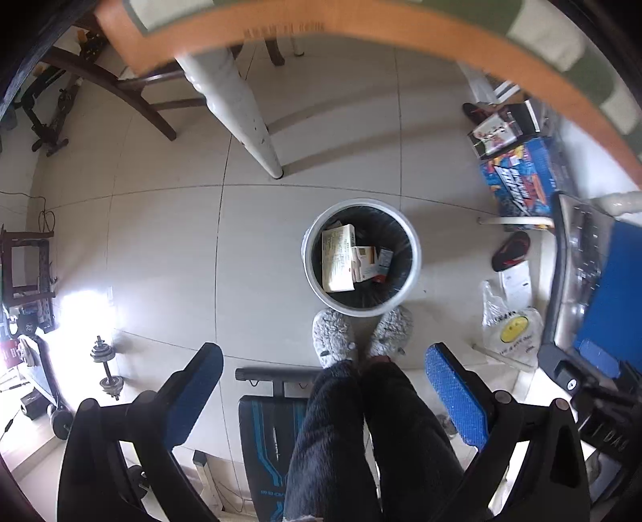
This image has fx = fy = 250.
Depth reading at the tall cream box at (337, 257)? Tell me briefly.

Depth: 507 millimeters.

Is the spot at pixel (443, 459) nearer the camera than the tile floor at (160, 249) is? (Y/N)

Y.

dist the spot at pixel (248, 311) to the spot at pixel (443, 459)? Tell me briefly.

Best guess: 695 millimeters.

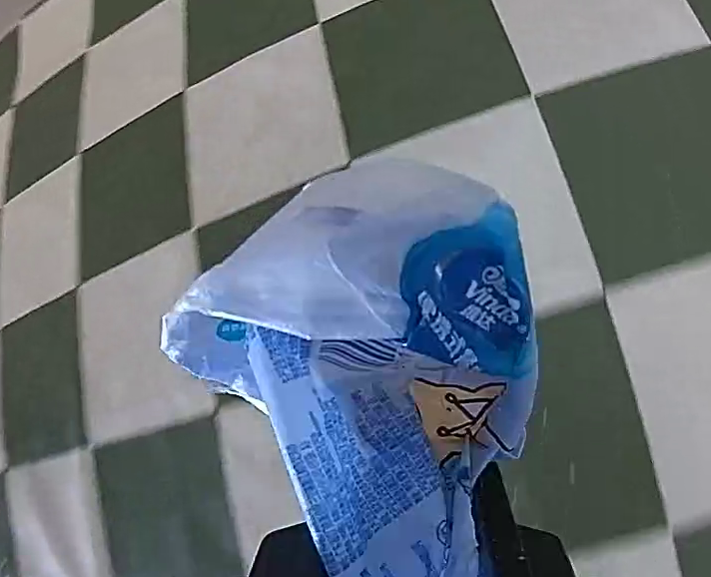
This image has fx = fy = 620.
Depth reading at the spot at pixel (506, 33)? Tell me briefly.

Depth: 227 millimeters.

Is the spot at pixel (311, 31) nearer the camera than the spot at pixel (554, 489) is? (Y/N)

N.

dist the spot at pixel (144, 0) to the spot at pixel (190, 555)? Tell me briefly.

Best guess: 307 millimeters.

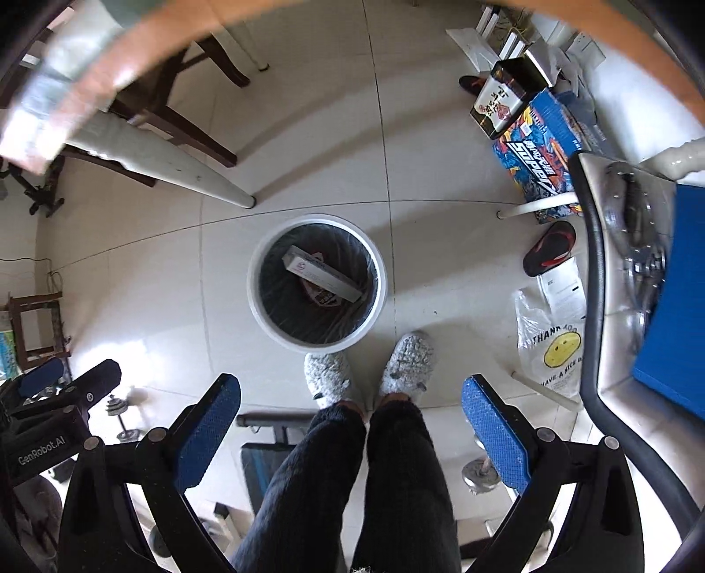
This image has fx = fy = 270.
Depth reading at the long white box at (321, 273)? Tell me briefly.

Depth: 569 millimeters.

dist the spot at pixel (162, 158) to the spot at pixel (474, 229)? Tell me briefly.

Best guess: 751 millimeters.

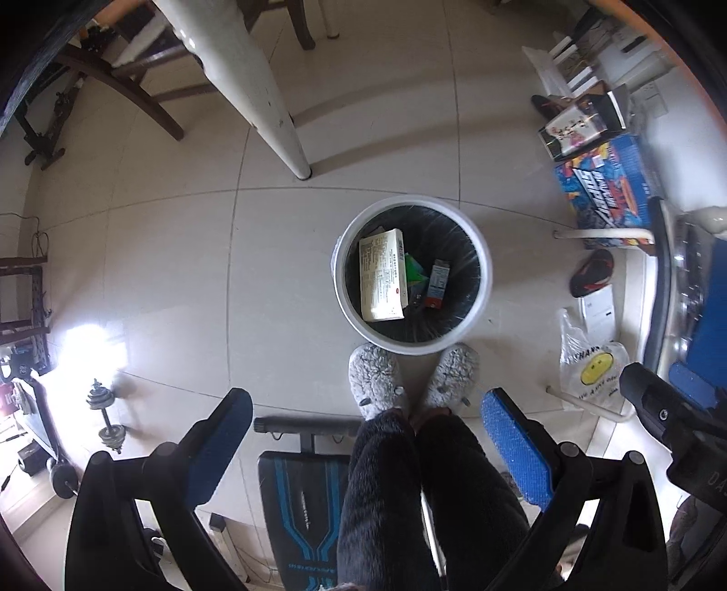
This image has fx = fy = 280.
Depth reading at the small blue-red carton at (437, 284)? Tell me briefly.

Depth: 514 millimeters.

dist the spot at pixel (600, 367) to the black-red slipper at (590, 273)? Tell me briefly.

Best guess: 294 millimeters.

